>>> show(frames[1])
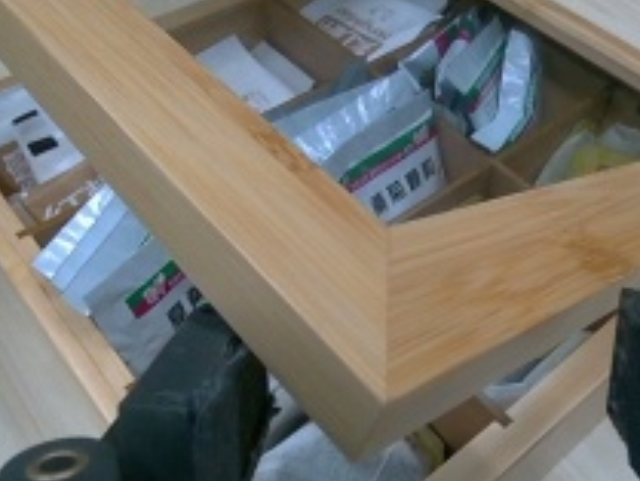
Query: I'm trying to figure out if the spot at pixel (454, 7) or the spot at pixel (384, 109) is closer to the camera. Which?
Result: In the comparison between the spot at pixel (454, 7) and the spot at pixel (384, 109), the closer to the camera is the spot at pixel (384, 109).
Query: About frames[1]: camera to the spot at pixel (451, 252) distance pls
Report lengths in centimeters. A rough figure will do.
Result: The distance between the lens and the spot at pixel (451, 252) is 10 cm.
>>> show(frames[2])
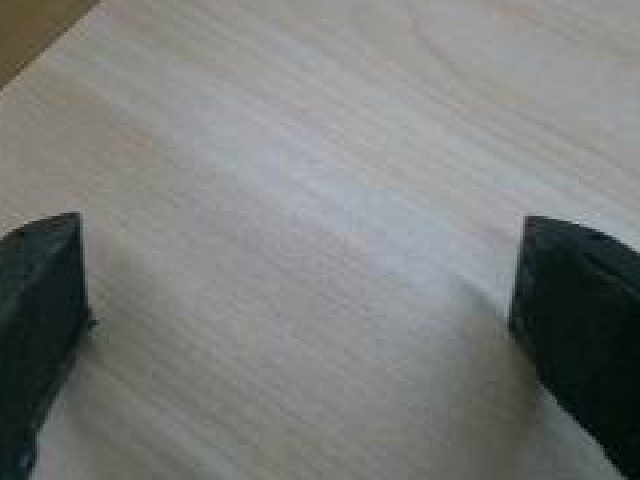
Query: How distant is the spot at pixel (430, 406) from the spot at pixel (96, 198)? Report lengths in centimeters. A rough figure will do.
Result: The segment joining the spot at pixel (96, 198) and the spot at pixel (430, 406) has a length of 7 cm.
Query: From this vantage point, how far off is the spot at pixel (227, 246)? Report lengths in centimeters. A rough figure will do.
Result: The z-distance from the camera to the spot at pixel (227, 246) is 11 cm.
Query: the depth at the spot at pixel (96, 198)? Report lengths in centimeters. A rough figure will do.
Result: The distance from the camera to the spot at pixel (96, 198) is 11 cm.
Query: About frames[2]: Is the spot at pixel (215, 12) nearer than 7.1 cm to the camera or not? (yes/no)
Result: No.
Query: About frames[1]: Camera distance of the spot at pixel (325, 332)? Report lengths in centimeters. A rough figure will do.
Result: The z-distance from the camera to the spot at pixel (325, 332) is 8 cm.
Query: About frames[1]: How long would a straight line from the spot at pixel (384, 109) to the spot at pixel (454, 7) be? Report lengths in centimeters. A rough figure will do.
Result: The direct distance between the spot at pixel (384, 109) and the spot at pixel (454, 7) works out to 9 cm.
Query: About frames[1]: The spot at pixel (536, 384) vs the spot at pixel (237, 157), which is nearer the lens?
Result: Between the spot at pixel (536, 384) and the spot at pixel (237, 157), the one that comes first in depth is the spot at pixel (237, 157).
